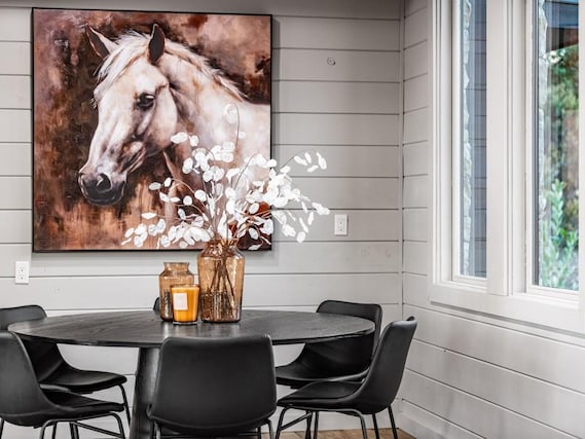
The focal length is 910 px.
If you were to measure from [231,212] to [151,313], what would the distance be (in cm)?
81

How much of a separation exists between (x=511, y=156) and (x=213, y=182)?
147 centimetres

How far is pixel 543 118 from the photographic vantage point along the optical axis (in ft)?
11.8

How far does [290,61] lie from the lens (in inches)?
190

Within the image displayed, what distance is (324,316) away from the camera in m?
3.73

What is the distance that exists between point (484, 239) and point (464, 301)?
0.30 meters

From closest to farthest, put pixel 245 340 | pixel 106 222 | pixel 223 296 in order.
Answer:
pixel 245 340 < pixel 223 296 < pixel 106 222

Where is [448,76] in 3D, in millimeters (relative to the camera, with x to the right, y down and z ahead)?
(763, -697, 4431)

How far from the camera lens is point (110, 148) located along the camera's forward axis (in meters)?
4.64

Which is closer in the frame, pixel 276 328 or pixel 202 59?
pixel 276 328

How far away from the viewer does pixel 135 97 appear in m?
4.65

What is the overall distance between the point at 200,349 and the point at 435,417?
6.59ft

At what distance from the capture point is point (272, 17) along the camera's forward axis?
4.82 metres

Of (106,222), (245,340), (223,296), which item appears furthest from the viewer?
(106,222)

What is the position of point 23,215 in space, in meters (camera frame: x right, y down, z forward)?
(-1.37, -0.02, 4.61)

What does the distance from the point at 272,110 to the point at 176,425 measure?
2.29 m

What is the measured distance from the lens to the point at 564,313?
3296 mm

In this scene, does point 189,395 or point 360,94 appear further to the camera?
point 360,94

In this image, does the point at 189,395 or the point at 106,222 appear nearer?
the point at 189,395

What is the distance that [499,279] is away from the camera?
12.4ft

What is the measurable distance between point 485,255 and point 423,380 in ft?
2.79

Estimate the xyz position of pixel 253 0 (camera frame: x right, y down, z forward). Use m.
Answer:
(-0.21, -1.16, 4.80)

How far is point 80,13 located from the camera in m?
4.64
